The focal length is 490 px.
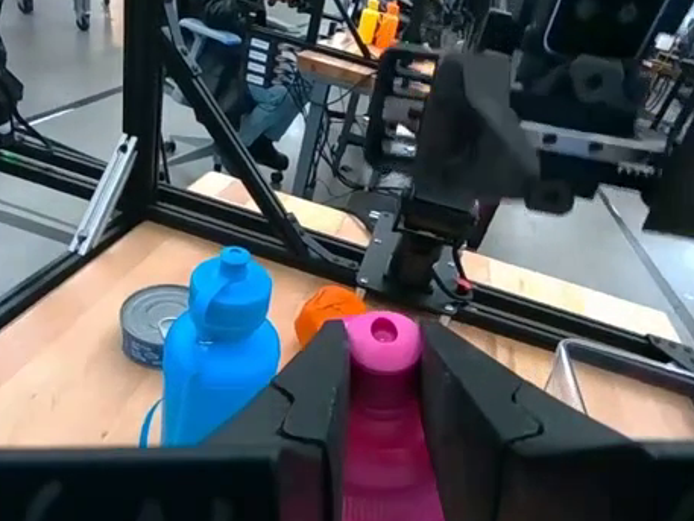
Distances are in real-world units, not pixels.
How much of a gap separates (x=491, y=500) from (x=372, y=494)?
0.03 meters

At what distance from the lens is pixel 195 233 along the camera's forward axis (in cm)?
63.1

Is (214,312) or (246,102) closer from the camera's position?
(214,312)

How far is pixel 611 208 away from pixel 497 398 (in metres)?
4.17

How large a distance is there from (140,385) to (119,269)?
0.17 metres

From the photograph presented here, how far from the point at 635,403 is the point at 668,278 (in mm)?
2836

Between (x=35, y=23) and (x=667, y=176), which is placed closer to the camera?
(x=667, y=176)

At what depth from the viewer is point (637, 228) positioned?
11.445 ft

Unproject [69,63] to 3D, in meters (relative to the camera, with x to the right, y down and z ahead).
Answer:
(-1.931, -1.371, 3.361)

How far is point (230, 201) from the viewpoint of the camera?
717 millimetres

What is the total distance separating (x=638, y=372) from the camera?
0.60m

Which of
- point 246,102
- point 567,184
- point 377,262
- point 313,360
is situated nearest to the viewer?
point 313,360

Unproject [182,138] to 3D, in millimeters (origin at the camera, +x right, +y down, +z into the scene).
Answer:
(-918, -680, 2736)

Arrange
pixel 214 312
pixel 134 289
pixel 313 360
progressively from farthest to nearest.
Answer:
pixel 134 289 → pixel 214 312 → pixel 313 360

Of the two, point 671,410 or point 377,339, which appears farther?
point 671,410

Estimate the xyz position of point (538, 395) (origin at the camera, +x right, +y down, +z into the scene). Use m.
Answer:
(0.027, 0.019, 0.071)

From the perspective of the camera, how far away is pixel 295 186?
2.01m

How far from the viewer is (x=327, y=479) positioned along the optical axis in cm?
6.5

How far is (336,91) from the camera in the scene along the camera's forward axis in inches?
69.66

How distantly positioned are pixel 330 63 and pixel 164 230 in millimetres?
1286

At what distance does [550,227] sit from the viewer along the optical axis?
124.37 inches

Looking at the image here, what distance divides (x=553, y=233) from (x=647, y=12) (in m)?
3.11

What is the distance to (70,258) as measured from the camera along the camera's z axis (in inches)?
21.02
